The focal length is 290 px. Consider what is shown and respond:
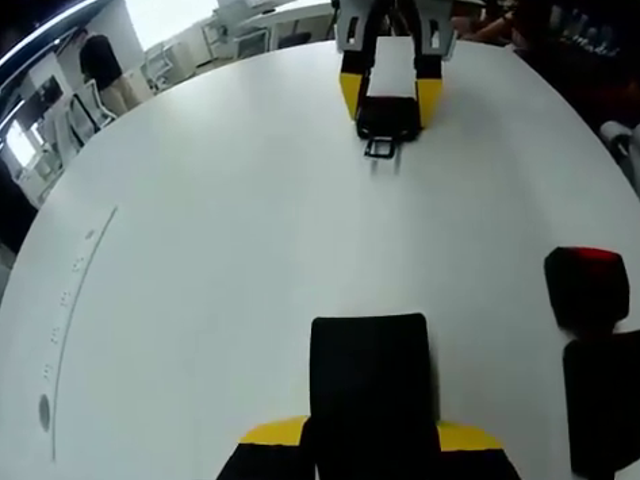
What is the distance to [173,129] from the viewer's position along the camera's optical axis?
36.5 cm

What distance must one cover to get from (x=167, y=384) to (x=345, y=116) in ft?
0.890

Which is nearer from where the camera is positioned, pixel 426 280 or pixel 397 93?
pixel 426 280

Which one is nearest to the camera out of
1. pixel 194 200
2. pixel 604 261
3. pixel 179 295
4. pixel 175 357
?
pixel 604 261

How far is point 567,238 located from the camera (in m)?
0.145

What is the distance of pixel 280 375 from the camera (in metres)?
0.139

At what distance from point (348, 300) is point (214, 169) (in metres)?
0.190

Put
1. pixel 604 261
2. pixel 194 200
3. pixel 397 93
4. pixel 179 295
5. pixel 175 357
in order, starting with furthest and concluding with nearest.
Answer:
pixel 397 93 → pixel 194 200 → pixel 179 295 → pixel 175 357 → pixel 604 261

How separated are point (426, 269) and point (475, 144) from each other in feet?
0.455

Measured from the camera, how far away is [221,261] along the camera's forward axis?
0.192 metres

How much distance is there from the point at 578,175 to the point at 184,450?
0.370 metres

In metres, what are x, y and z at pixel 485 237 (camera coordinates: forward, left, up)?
(0.160, -0.103, 0.004)

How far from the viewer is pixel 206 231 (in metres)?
0.213

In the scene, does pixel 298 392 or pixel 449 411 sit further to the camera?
pixel 298 392

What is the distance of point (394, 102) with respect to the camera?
0.224m

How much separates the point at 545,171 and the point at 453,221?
0.376 ft

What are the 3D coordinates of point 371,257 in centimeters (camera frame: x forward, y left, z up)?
(16.8, -3.0, -1.0)

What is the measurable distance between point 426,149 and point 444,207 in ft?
0.216

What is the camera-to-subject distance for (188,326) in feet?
0.553

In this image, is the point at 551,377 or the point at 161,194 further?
the point at 161,194

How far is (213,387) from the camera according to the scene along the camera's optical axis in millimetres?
142

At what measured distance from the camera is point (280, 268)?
178 mm

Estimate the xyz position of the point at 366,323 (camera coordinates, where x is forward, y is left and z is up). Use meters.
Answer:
(0.108, -0.018, -0.033)
